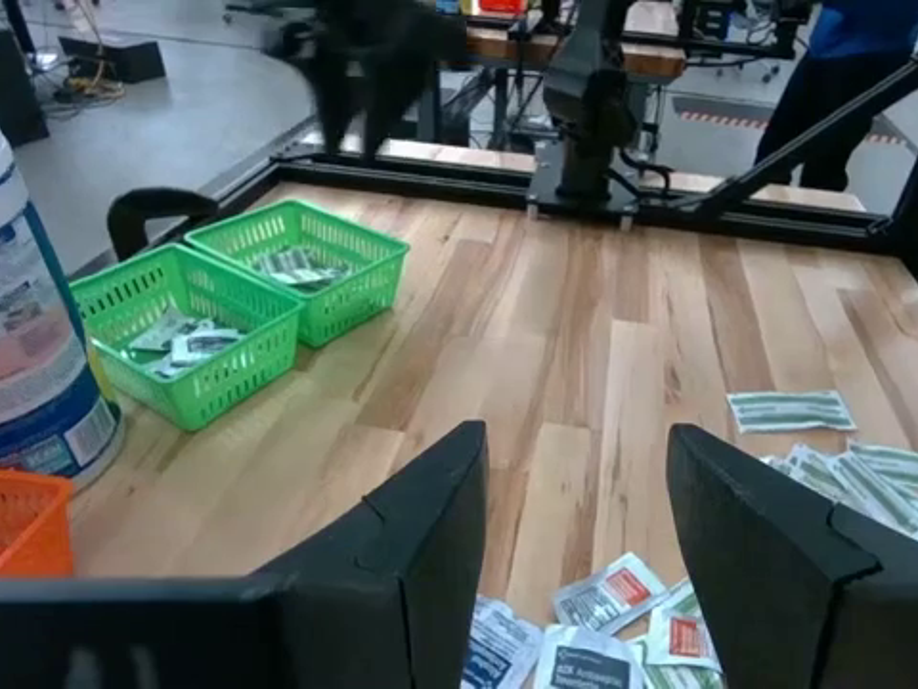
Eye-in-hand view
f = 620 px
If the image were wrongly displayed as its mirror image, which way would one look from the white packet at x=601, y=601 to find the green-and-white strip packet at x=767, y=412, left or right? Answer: left
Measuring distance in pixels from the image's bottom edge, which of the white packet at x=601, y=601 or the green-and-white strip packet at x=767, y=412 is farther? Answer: the green-and-white strip packet
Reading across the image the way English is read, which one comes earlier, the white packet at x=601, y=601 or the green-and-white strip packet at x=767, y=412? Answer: the white packet
